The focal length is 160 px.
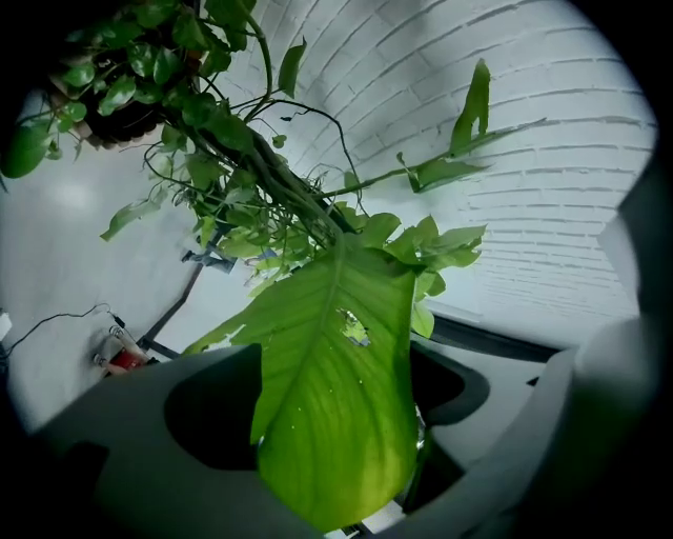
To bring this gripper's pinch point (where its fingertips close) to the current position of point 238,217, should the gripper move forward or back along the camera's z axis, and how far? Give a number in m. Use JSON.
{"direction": "forward", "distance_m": 0.204}

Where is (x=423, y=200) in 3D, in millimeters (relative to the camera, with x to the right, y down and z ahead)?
(379, -285, 597)

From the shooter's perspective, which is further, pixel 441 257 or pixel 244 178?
pixel 441 257

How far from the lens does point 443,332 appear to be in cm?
200.3

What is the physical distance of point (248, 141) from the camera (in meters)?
0.197

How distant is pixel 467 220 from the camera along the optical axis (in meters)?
0.544

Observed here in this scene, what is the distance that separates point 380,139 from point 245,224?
1.703ft

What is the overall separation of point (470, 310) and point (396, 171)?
68.53 inches

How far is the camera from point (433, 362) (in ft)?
0.223

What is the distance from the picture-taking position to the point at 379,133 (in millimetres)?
435

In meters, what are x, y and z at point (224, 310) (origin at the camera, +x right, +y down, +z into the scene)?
(-3.193, 1.250, 3.995)

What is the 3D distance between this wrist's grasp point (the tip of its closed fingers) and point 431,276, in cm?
42.2

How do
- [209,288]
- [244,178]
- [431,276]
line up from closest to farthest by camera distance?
[244,178] < [431,276] < [209,288]

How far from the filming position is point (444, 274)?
102.2 cm

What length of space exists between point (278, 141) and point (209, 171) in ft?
0.984

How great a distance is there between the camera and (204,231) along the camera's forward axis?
13.71 inches

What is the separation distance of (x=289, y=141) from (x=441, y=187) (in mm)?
713

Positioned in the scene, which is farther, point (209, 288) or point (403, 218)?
point (209, 288)

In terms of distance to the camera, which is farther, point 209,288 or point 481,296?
point 209,288

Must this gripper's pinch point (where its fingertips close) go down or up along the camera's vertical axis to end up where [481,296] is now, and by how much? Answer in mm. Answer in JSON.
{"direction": "down", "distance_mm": 176}

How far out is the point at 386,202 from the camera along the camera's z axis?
72.6 cm

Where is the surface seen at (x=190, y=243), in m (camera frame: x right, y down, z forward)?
(-2.940, -0.480, 2.580)

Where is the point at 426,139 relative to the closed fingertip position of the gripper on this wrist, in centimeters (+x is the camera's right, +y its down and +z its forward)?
(27.7, -44.9, 26.2)

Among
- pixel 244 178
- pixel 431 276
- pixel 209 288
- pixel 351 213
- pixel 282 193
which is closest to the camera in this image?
pixel 244 178

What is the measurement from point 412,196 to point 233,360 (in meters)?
0.754

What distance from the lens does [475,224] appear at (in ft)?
1.745

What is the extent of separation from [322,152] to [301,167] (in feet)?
0.694
